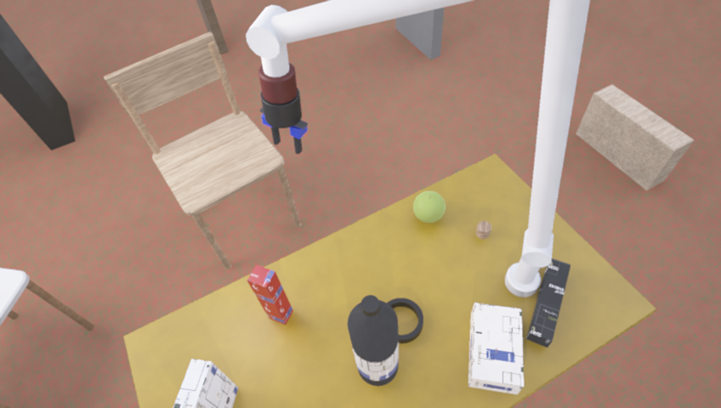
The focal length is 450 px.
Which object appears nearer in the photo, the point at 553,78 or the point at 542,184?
the point at 553,78

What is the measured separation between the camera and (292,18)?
670 millimetres

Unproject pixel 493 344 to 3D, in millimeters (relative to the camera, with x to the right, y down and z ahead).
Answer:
(270, 285, 914)

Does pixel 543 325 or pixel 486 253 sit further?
pixel 486 253

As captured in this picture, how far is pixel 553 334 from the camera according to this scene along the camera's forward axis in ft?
3.083

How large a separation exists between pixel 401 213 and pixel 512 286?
0.335 meters

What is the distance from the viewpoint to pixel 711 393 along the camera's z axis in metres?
1.627

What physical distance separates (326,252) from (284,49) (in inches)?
21.88

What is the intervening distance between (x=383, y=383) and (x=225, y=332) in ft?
1.245

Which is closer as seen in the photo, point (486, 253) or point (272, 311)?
point (272, 311)

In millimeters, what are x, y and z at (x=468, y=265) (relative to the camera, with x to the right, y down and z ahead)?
(261, 150, 1094)

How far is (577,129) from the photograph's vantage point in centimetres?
245.3

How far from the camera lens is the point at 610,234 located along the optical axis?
6.727 feet

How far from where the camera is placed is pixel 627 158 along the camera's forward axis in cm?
219.7

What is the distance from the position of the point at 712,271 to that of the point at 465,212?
1437mm

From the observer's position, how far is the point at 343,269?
111.1 cm

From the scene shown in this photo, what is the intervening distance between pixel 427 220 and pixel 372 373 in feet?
1.372

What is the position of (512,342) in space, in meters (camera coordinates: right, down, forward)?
(0.308, 0.280, 0.914)

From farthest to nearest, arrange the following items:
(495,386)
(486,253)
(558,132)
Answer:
(486,253)
(495,386)
(558,132)

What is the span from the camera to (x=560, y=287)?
100.0 cm

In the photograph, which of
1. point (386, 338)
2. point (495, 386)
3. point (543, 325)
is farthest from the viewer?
point (543, 325)

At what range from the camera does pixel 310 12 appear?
653mm

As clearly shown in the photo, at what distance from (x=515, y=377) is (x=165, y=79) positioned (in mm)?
1584
